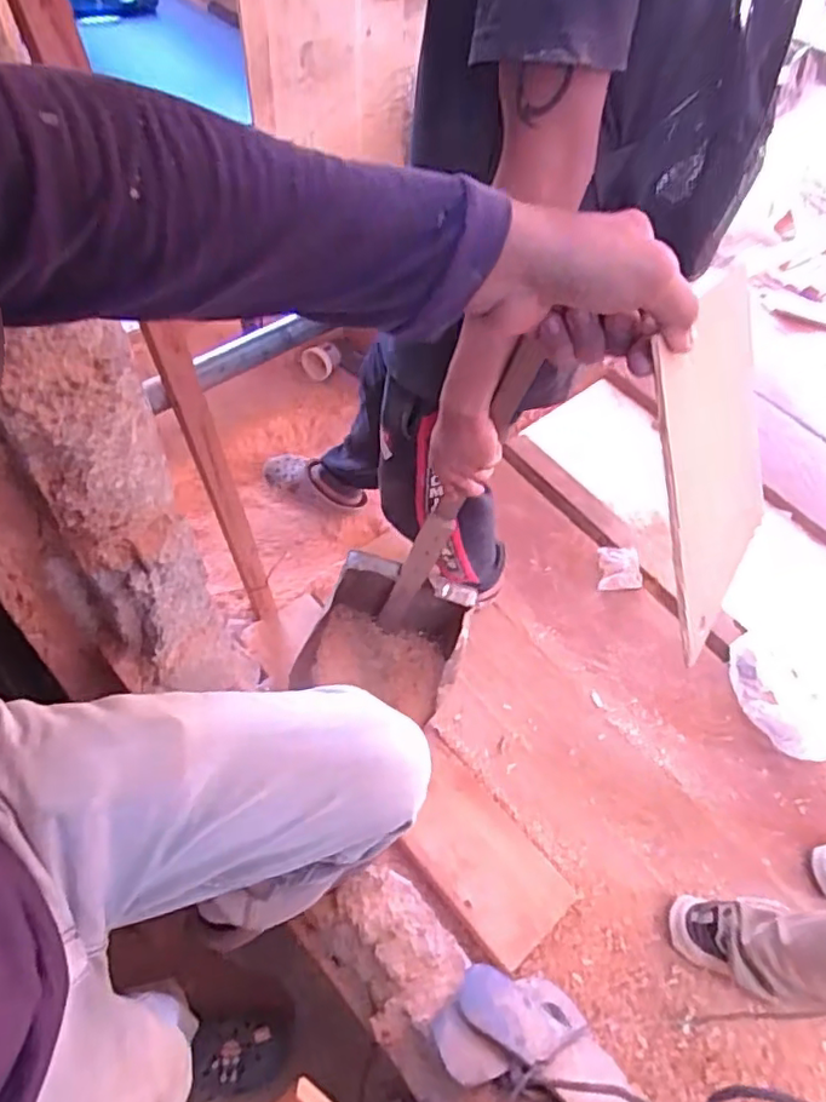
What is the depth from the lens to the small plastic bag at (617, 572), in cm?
168.6
